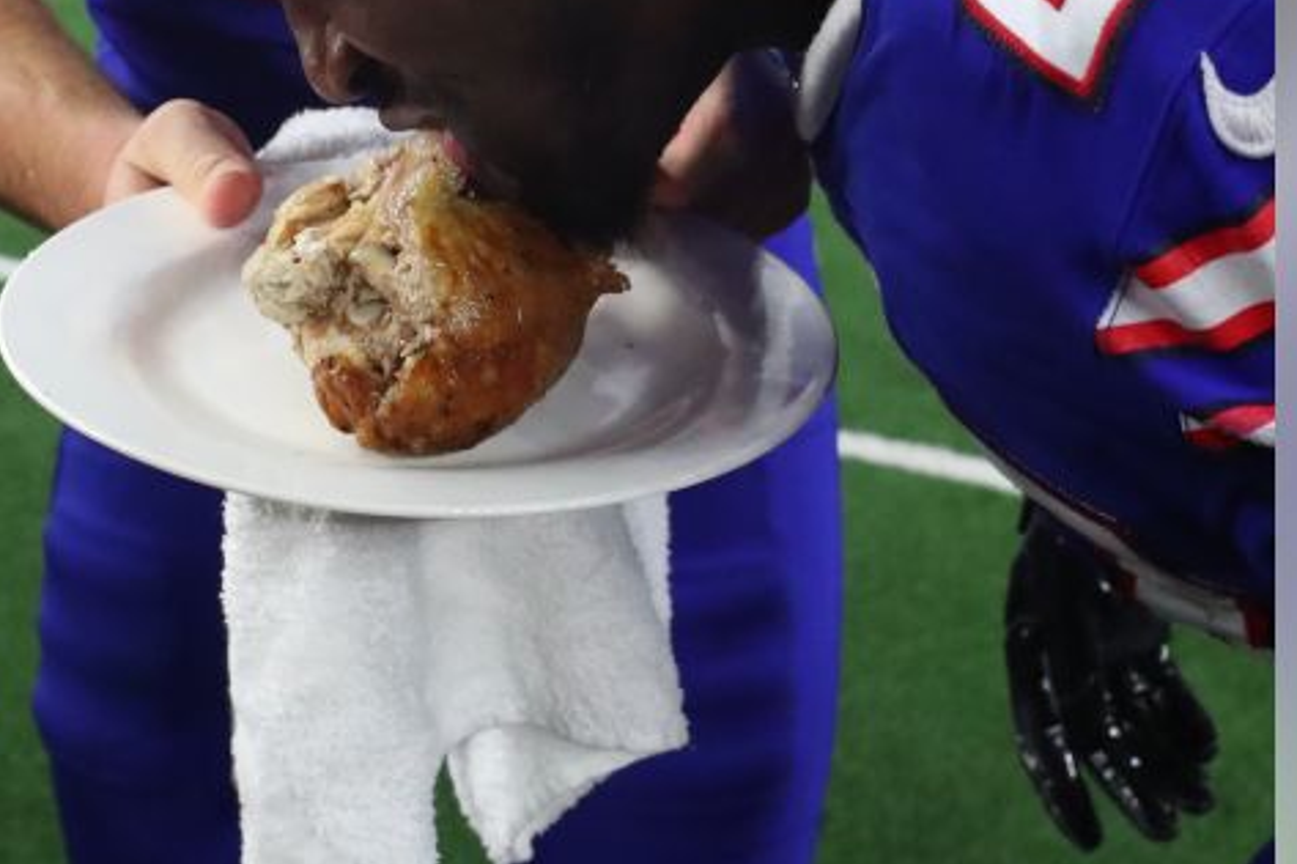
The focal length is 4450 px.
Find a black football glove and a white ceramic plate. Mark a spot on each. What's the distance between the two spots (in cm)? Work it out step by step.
Black football glove: at (1098, 695), depth ~ 176.1 cm
White ceramic plate: at (261, 421), depth ~ 146.9 cm
Offset in the image plane ~ 34.5 cm
Depth offset = 176.1 - 146.9 = 29.2 cm
Total distance = sqrt(offset in the image plane**2 + depth offset**2) = sqrt(34.5**2 + 29.2**2) = 45.2 cm
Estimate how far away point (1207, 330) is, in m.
1.22
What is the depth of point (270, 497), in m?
1.41
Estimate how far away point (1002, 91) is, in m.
1.23
